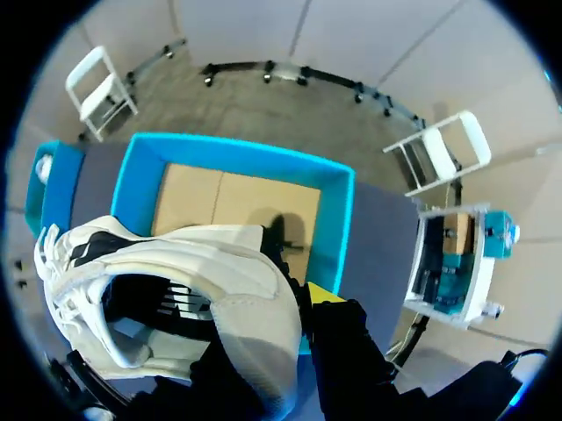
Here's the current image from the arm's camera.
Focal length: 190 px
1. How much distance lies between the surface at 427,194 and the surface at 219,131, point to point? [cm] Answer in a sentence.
The surface at 219,131 lies at a distance from the surface at 427,194 of about 191.7cm.
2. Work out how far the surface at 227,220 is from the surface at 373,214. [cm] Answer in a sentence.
The Euclidean distance from the surface at 227,220 to the surface at 373,214 measures 33.6cm.
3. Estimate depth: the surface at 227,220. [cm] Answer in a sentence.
Along the camera's viewing axis, the surface at 227,220 is 35.4cm out.
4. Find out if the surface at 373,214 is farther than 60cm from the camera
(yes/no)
No.
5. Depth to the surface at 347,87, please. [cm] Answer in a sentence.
The distance between the lens and the surface at 347,87 is 137.9cm.
